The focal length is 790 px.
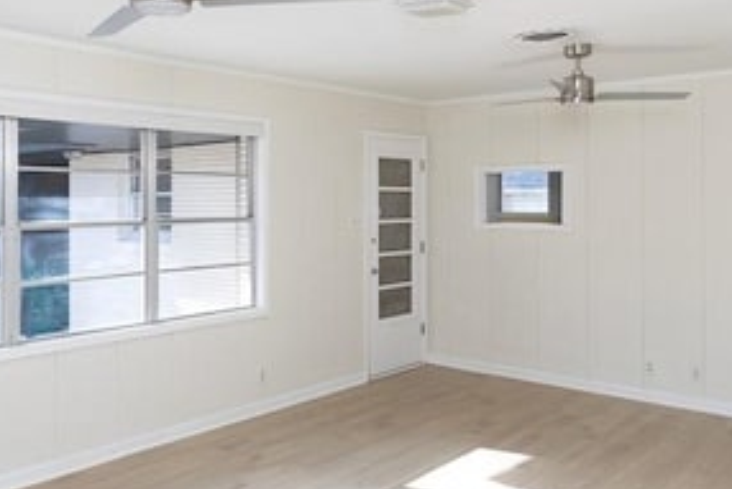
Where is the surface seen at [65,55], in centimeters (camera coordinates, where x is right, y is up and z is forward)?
(-168, 106, 415)

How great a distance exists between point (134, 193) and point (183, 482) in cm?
175

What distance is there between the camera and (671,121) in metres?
6.08

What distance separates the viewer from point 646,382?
6352mm

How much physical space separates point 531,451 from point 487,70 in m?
2.50

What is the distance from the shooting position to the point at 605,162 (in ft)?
20.9

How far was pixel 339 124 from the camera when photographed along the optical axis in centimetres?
625

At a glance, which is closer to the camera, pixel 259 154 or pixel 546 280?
pixel 259 154

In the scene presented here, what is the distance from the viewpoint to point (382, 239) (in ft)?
22.4

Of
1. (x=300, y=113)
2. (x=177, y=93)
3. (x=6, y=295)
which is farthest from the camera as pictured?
(x=300, y=113)

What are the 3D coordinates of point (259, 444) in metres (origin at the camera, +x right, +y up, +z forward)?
(-0.68, -1.23, 4.96)

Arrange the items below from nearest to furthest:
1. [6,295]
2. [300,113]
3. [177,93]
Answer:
1. [6,295]
2. [177,93]
3. [300,113]

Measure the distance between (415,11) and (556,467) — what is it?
2735mm

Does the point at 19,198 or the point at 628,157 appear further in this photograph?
the point at 628,157

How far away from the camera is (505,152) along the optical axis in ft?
22.5

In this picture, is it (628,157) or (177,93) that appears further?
(628,157)

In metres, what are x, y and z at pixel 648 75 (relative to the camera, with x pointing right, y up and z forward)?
(2.01, 1.24, 5.99)

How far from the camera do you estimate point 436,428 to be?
5.45 meters

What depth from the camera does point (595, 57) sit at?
5.26 meters

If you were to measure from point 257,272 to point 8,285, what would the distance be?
195cm

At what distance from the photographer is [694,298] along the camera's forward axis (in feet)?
20.0

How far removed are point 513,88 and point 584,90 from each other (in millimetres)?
1802

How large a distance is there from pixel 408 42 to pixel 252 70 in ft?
4.22
